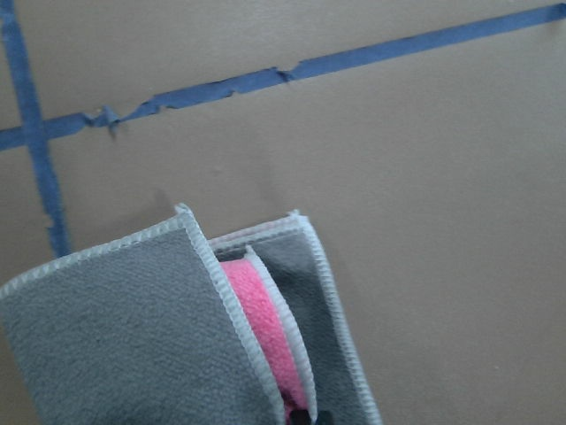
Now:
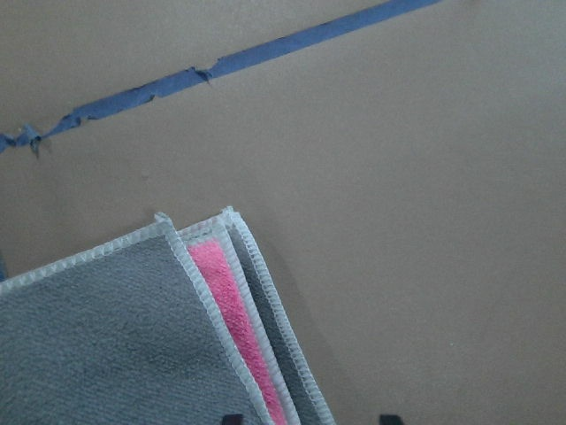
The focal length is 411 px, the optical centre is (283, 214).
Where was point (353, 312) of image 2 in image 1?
[406, 326]
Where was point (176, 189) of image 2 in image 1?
[247, 187]
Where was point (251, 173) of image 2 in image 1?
[321, 180]
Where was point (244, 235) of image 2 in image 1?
[311, 240]
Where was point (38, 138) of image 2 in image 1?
[117, 121]
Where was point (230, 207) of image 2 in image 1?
[297, 210]
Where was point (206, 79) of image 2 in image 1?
[286, 80]
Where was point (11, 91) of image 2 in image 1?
[93, 70]
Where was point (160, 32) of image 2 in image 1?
[245, 27]
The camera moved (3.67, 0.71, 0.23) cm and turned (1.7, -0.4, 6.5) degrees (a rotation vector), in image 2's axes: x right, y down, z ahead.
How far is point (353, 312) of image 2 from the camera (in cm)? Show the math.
Match in image 1: (406, 326)
Lens distortion: small
Corrected for the turn = (406, 326) rotated by (-1.7, 0.4, -6.5) degrees = (423, 324)
Shift in x = 423 − 353 = 70 px
Pixels from centre = 423 − 283 = 140 px
Depth = (focal length × move right − pixels from centre × move ahead) / shift = (411 × 3.67 − 140 × 0.23) / 70 = (1508.37 − 32.2) / 70 = 1476.17 / 70 = 21.1 cm
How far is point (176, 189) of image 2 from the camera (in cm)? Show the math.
Match in image 1: (247, 187)
Lens distortion: small
Corrected for the turn = (247, 187) rotated by (-1.7, 0.4, -6.5) degrees = (248, 203)
Shift in x = 248 − 176 = 72 px
Pixels from centre = 248 − 283 = -35 px
Depth = (focal length × move right − pixels from centre × move ahead) / shift = (411 × 3.67 − (-35) × 0.23) / 72 = (1508.37 − (-8.05)) / 72 = 1516.42 / 72 = 21.1 cm
